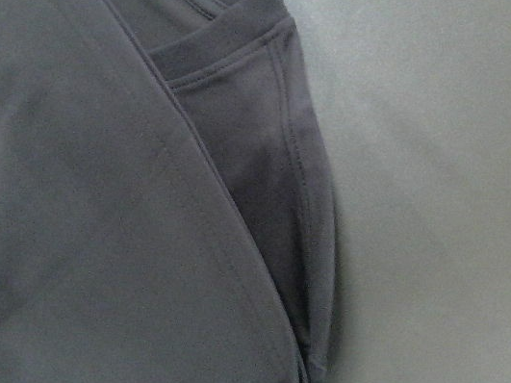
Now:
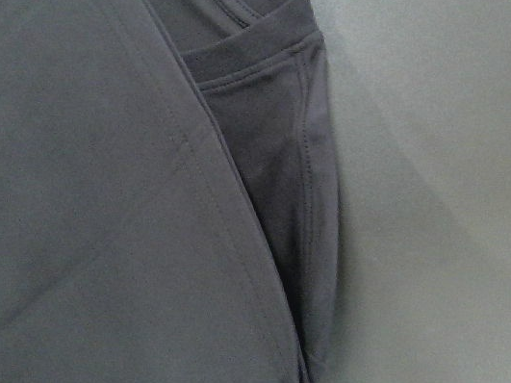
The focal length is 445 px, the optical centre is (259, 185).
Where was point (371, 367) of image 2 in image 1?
out of view
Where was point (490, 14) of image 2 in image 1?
out of view
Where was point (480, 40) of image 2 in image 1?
out of view
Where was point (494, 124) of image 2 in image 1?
out of view
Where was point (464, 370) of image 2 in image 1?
out of view
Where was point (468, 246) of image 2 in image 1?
out of view
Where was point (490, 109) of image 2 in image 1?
out of view
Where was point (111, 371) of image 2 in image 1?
out of view
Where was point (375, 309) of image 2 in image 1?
out of view
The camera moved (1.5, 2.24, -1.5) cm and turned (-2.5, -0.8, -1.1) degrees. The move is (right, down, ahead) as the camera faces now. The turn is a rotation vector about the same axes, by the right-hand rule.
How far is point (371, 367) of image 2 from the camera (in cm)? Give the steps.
In image 1: out of view, so can't triangulate
Depth by eye: about 19.9 cm
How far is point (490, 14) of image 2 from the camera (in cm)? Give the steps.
In image 1: out of view, so can't triangulate
Depth by eye: about 19.2 cm
